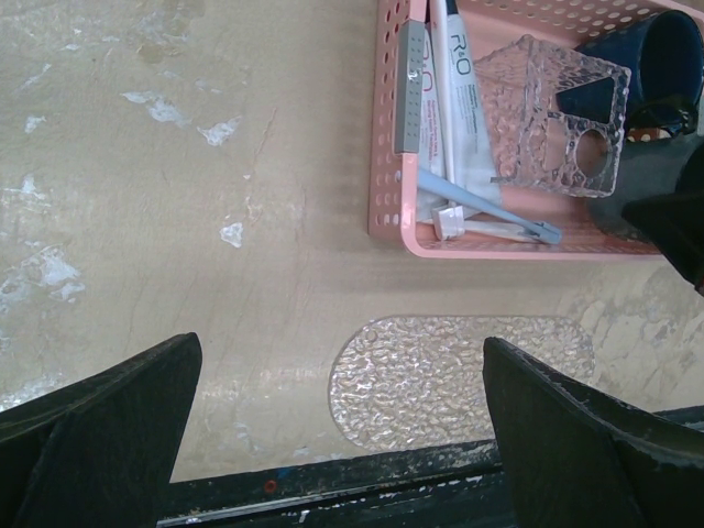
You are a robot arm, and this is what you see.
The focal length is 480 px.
You're trying to reach the blue mug. Move left or right? Answer in JSON.
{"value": "right"}
How close are the fingertips to the pink basket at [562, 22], distance-wise? Report lengths in metres. Answer in JSON.
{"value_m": 0.397}
Is the gripper going to be short of the blue mug even after moving 0.8 meters in the direction it points? Answer in JSON.
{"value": false}
